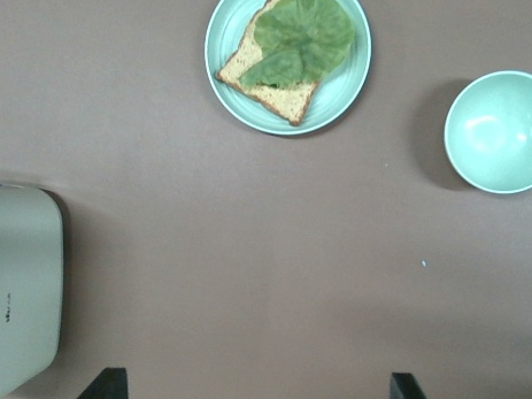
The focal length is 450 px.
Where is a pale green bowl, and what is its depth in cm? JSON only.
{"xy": [507, 128], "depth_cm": 53.3}
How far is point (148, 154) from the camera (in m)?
0.574
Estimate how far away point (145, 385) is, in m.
0.603
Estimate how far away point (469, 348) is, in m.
0.567
